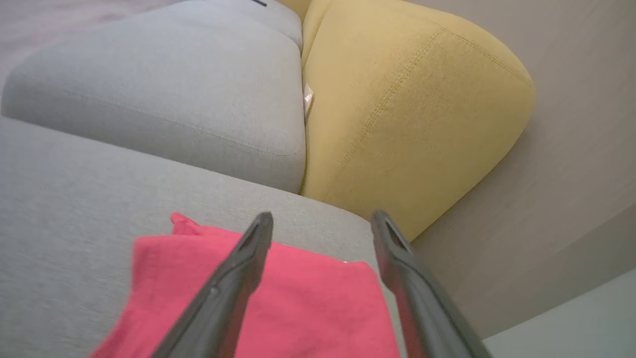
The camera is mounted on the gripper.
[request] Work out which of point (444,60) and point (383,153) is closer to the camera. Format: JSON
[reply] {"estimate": "point (444,60)"}
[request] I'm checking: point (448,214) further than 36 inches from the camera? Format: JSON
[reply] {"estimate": false}
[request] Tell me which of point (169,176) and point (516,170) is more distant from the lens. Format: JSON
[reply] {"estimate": "point (516,170)"}
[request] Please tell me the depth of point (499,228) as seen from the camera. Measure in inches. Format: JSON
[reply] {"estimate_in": 18.2}
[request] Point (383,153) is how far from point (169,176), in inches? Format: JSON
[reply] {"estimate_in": 13.1}
